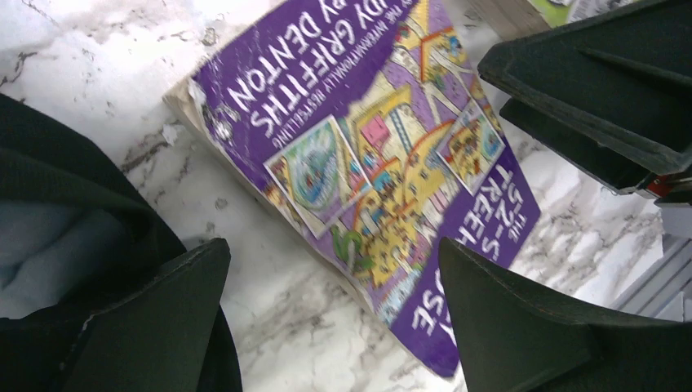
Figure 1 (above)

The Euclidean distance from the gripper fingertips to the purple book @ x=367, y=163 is forty-two millimetres.
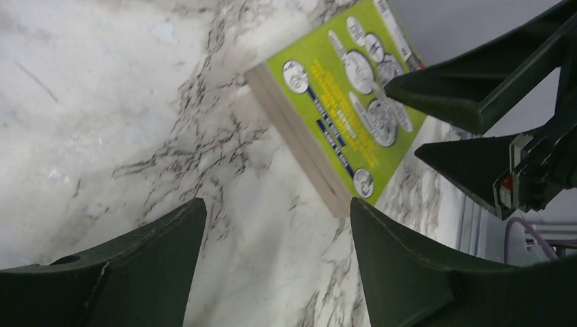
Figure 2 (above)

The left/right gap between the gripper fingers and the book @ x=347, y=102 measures fifty-one millimetres right.
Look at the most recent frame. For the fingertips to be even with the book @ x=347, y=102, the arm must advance one hundred three millimetres.
